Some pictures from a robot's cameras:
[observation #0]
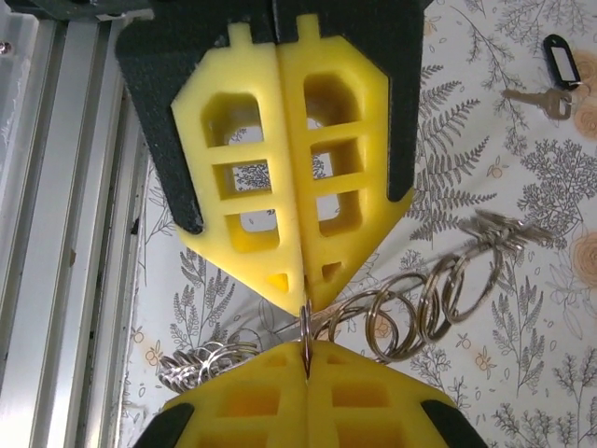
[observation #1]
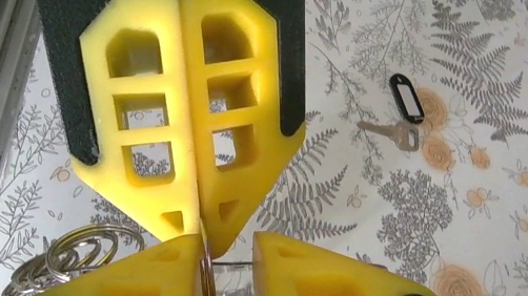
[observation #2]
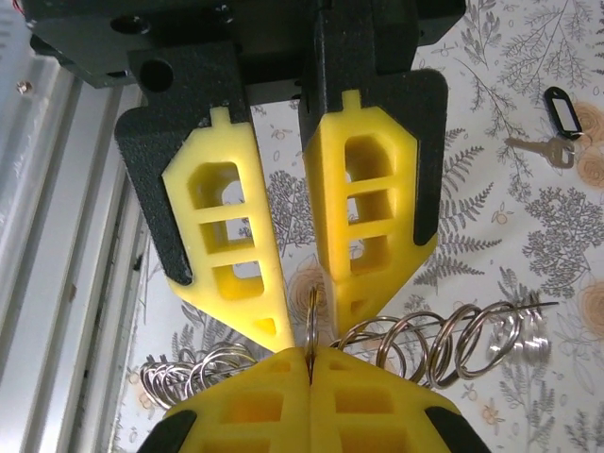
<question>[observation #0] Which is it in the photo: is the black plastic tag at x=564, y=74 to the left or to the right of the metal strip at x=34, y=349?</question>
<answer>right</answer>
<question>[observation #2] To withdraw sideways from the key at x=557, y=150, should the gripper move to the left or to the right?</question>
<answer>left</answer>
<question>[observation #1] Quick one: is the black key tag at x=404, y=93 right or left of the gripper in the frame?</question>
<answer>right</answer>
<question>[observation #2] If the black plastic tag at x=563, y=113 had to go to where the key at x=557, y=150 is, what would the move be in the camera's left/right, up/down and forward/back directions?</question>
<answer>left 10 millimetres, down 31 millimetres, back 7 millimetres</answer>
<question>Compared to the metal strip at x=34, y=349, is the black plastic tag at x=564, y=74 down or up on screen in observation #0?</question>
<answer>up</answer>
